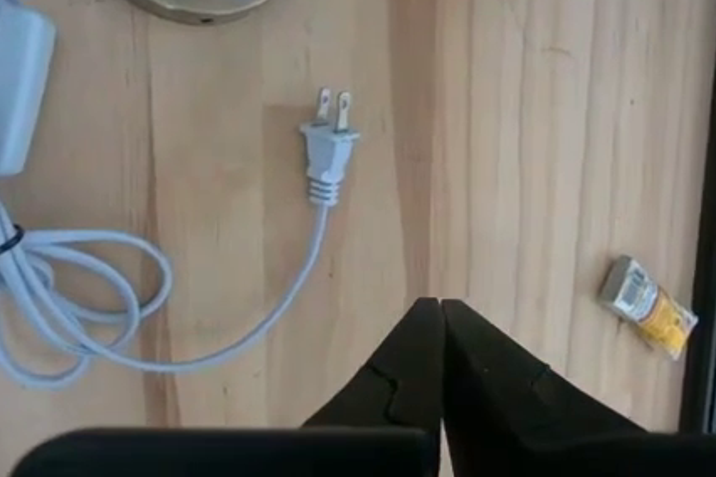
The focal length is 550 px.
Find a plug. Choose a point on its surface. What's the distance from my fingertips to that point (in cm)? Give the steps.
Where the fingertips would meet: at (448, 319), depth: about 10.9 cm
Plug: at (330, 136), depth: about 24.9 cm
Ahead = object depth - fingertip depth = 24.9 - 10.9 = 14.0 cm
Right of the fingertips: about -4.0 cm
Down from the fingertips: about -5.9 cm
Total distance = sqrt(ahead^2 + right^2 + down^2) = sqrt(14.0^2 + (-4.0)^2 + (-5.9)^2) = 15.7 cm
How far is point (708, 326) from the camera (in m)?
0.424
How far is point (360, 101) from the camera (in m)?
0.270
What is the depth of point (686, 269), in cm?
42.0
